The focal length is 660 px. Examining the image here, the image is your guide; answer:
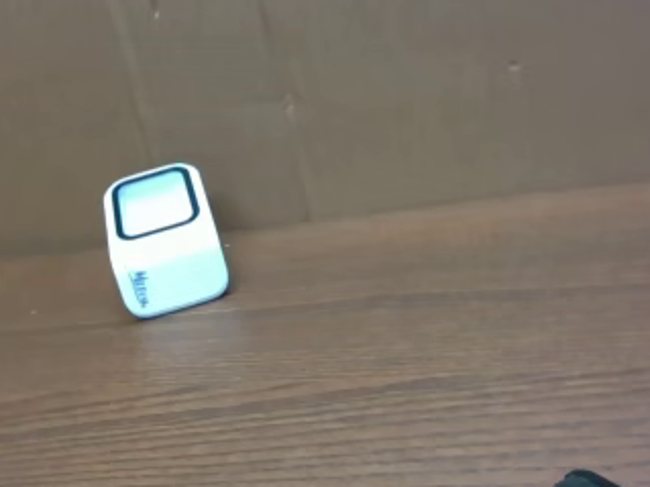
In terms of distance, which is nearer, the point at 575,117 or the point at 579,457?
the point at 579,457

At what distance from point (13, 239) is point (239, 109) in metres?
0.332

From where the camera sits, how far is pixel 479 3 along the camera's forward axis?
1.808ft

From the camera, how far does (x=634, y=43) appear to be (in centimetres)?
55.1

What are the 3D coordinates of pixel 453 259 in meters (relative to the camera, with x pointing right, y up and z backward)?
(0.098, -0.013, -0.535)

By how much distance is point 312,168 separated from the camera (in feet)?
2.097

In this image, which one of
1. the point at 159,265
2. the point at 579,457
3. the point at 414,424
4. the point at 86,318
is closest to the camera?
the point at 579,457

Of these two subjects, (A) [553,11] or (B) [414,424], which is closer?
(B) [414,424]

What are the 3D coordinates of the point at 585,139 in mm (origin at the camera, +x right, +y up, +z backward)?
(216, 87, -591)

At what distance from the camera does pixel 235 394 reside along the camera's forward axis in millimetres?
424

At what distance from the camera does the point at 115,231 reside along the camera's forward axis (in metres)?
0.540

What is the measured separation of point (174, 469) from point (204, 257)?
197 millimetres

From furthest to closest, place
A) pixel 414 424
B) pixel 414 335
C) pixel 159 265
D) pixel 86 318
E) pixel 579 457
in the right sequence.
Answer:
1. pixel 86 318
2. pixel 159 265
3. pixel 414 335
4. pixel 414 424
5. pixel 579 457

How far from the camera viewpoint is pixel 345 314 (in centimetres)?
48.7

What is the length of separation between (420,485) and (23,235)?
581 millimetres

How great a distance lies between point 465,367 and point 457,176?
254 mm

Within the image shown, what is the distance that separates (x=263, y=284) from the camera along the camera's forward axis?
554 mm

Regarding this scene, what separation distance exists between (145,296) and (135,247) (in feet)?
0.135

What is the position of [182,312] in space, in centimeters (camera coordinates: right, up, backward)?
(-11.9, -5.7, -53.6)

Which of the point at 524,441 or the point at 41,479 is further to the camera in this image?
the point at 41,479

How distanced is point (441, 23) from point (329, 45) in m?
0.094

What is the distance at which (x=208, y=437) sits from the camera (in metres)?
0.391

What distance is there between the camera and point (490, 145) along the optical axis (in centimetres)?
60.4
